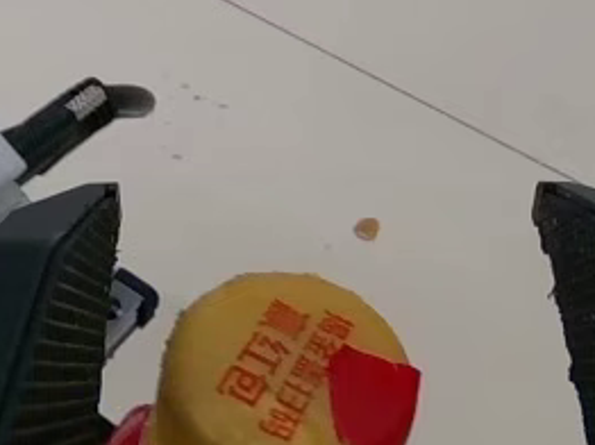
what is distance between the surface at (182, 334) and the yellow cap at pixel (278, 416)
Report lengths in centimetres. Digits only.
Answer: 1.5
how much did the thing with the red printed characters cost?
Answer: can't tell from the photo
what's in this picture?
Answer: a rounded yellow object with red printed characters and a red patch sits between dark gripper fingers on a pale surface, with a few dark and light items off to the left.
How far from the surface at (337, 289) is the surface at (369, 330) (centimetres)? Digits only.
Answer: 0.7
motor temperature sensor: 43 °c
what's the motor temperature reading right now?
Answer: the motor temperature is 43 °c.
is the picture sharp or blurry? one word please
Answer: blurry
